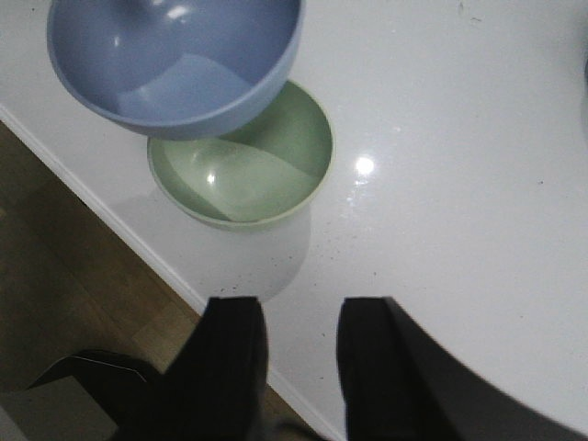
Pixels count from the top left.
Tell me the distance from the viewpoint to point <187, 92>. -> The camera is 0.292 m from point <187, 92>.
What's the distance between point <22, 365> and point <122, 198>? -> Best guess: 0.951 m.
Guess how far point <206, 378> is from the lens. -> The camera is 0.082 m from point <206, 378>.
